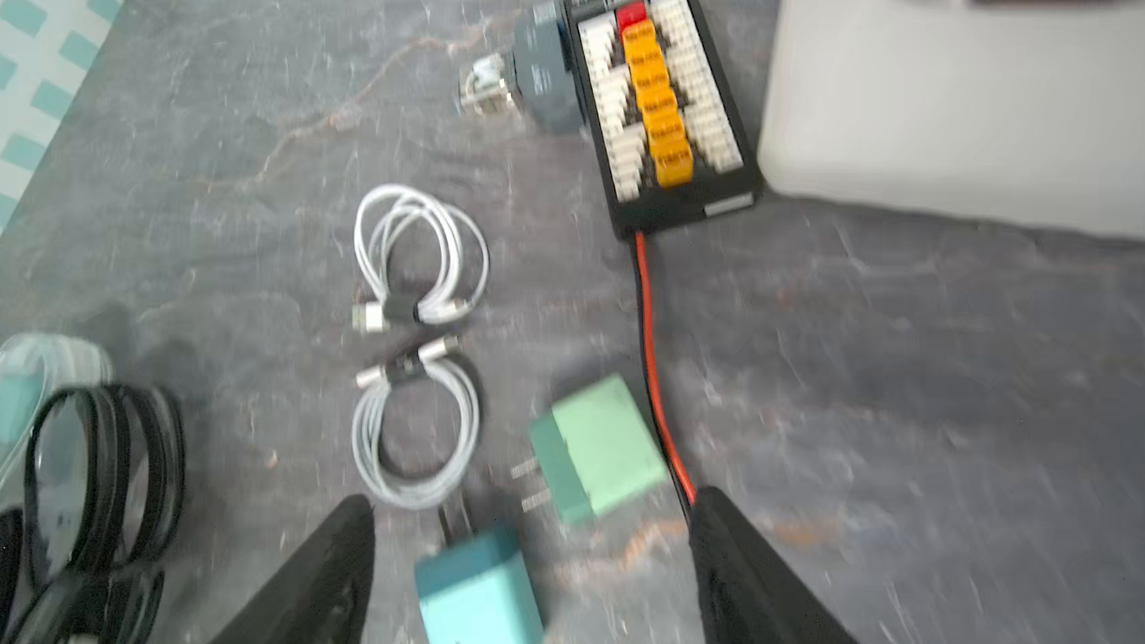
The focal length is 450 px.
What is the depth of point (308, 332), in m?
0.275
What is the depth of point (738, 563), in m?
0.075
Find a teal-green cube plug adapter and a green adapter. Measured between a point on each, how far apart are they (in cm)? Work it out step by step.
Teal-green cube plug adapter: pixel (480, 615), depth ≈ 17.6 cm
Green adapter: pixel (593, 443), depth ≈ 18.1 cm
Gap across the image ≈ 7.5 cm
Depth gap = 18.1 - 17.6 = 0.5 cm
Total distance = √(gap across the image² + depth gap²) = √(7.5² + 0.5²) = 7.5 cm
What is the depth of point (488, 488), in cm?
21.5
